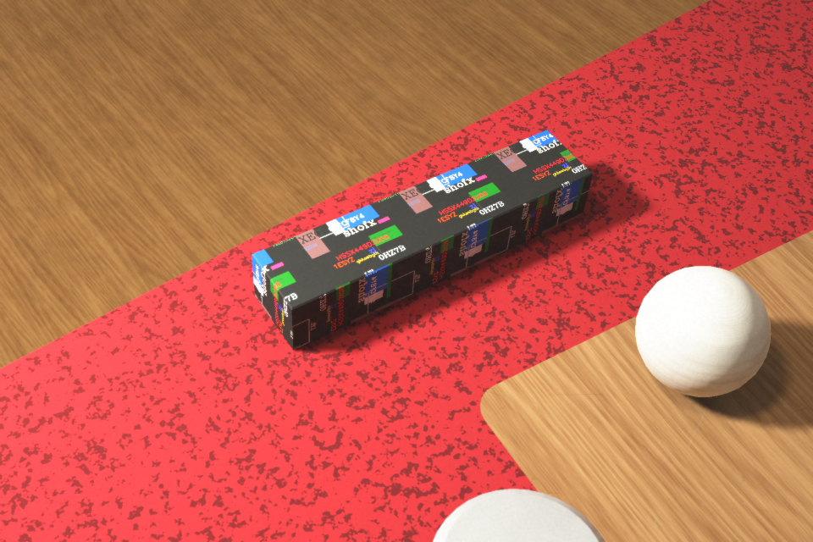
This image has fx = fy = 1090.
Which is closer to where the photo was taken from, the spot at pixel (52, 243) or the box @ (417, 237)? The box @ (417, 237).
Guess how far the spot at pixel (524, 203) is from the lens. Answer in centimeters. 60.8 cm.
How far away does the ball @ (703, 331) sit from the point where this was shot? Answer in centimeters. 52.6 cm.
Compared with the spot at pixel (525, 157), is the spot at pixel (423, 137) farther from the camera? Yes.
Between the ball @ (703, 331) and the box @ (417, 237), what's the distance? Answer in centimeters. 15.7 cm.
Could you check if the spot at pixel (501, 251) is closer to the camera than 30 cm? No.
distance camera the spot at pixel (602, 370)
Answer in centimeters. 58.0 cm.
